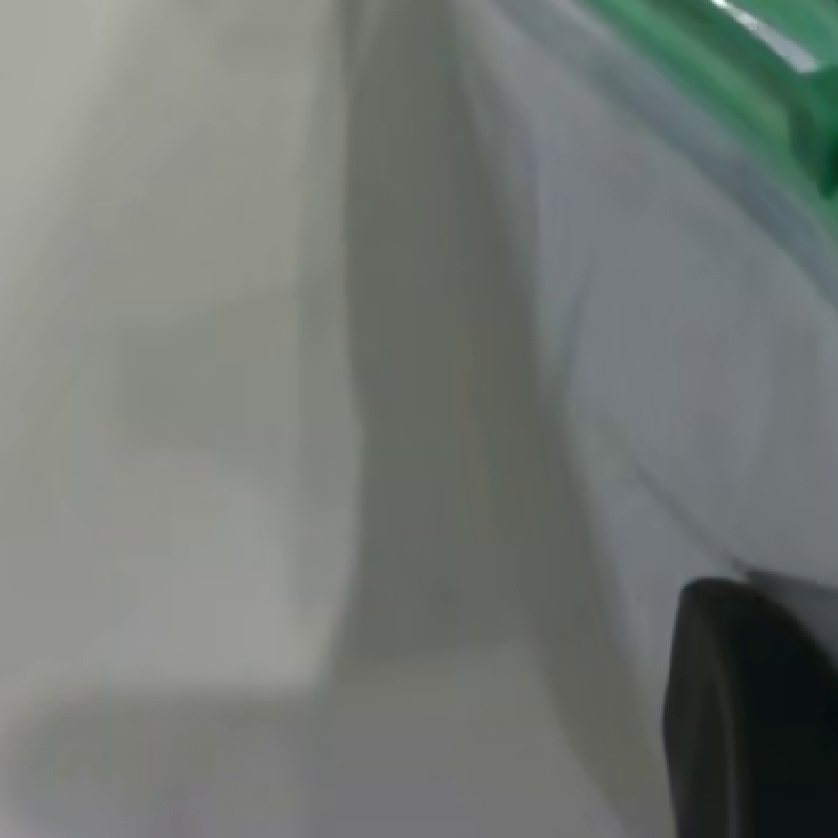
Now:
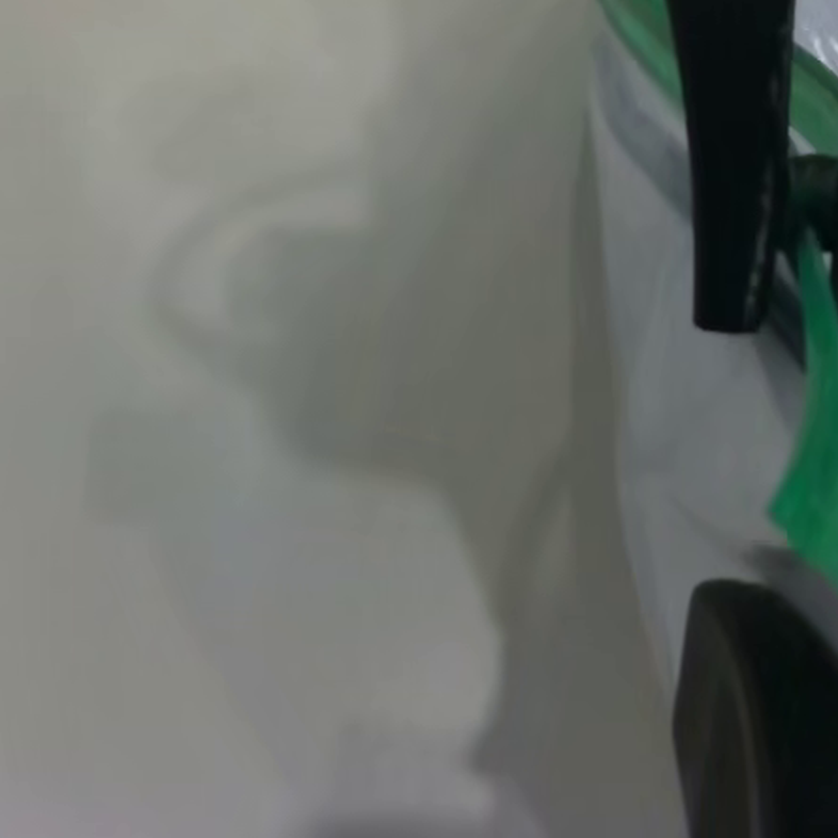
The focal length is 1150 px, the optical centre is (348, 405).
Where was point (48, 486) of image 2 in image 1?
[175, 103]
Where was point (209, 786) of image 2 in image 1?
[238, 437]
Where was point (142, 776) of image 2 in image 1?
[176, 404]
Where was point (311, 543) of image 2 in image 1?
[413, 261]
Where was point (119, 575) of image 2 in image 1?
[217, 215]
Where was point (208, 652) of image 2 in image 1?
[278, 319]
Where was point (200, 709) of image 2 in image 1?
[253, 366]
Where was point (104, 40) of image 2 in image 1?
out of view
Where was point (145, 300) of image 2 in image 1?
out of view
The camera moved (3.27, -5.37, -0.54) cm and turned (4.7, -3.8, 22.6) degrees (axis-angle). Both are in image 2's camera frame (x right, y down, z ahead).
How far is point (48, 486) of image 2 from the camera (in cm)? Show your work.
Match in image 1: (175, 103)
Lens distortion: small
Without the rotation = (175, 103) rotated by (-4.7, 3.8, -22.6) degrees = (171, 274)
Parallax in y = 274 − 486 = -212 px
Pixels from centre = 274 − 405 = -131 px
Depth = (focal length × move down − pixels from centre × move ahead) ÷ parallax = (1150 × (-5.37) − (-131) × (-0.54)) ÷ (-212) = (-6175.5 − 70.74) ÷ (-212) = -6246.24 ÷ (-212) = 29.5 cm
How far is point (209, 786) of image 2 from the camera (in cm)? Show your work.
Match in image 1: (238, 437)
Lens distortion: small
Without the rotation = (238, 437) rotated by (-4.7, 3.8, -22.6) degrees = (351, 554)
Parallax in y = 554 − 786 = -232 px
Pixels from centre = 554 − 405 = 149 px
Depth = (focal length × move down − pixels from centre × move ahead) ÷ parallax = (1150 × (-5.37) − 149 × (-0.54)) ÷ (-232) = (-6175.5 − (-80.46)) ÷ (-232) = -6095.04 ÷ (-232) = 26.3 cm
